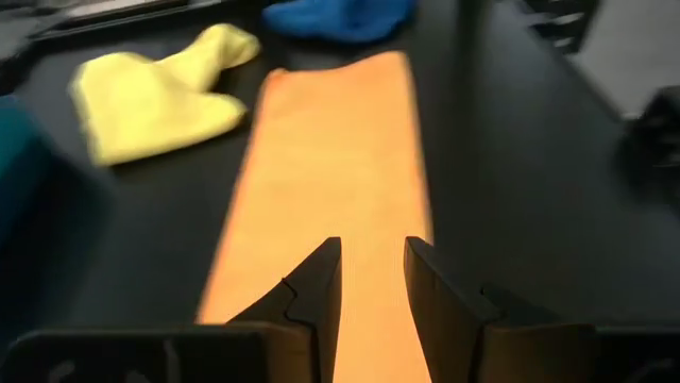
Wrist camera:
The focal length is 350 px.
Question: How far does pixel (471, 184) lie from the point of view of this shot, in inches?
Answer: about 10.4 inches

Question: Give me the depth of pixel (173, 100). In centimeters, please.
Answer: about 36.0 centimeters

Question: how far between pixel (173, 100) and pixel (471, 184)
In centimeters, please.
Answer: about 30.6 centimeters

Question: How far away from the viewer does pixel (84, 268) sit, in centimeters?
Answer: about 27.6 centimeters

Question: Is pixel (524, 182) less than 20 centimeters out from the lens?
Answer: nope

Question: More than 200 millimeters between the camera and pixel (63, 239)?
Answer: yep

